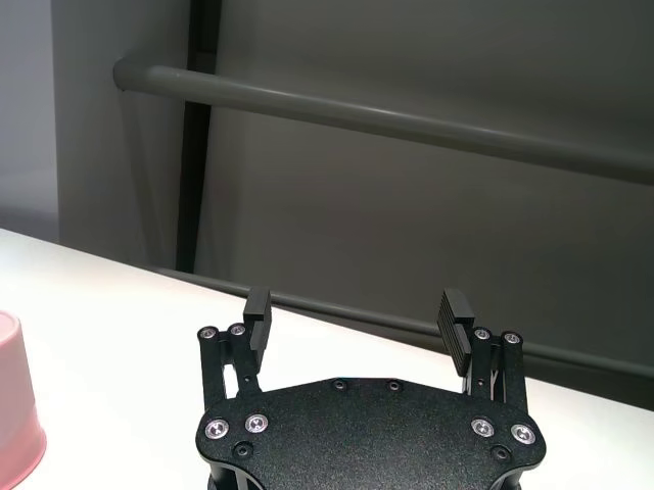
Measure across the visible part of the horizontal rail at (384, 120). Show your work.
Physical size: about 4.0 cm
Edges: (382, 134), (386, 108)
Apparent size = sqrt((386 - 382)^2 + (134 - 108)^2) = 26 px
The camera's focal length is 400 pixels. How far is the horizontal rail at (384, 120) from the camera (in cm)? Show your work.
Distance = focal length * physical size / apparent size = 400 * 4.0 / 26 = 61.5 cm
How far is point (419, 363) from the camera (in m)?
0.405
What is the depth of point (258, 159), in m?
0.887
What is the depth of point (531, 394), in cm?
38.6
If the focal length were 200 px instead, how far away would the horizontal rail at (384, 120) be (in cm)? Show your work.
Distance = focal length * physical size / apparent size = 200 * 4.0 / 26 = 30.8 cm
